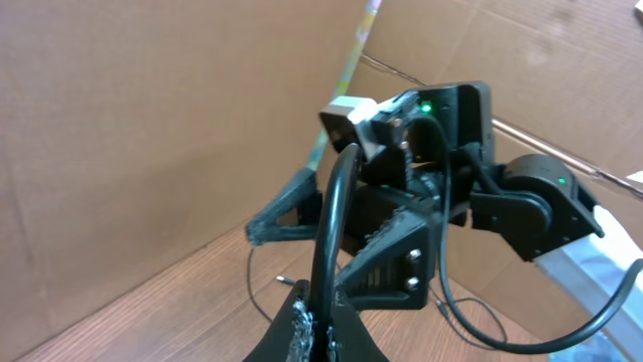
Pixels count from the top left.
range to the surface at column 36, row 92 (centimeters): 33.7
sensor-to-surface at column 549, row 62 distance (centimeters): 67.9
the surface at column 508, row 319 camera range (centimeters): 87.8
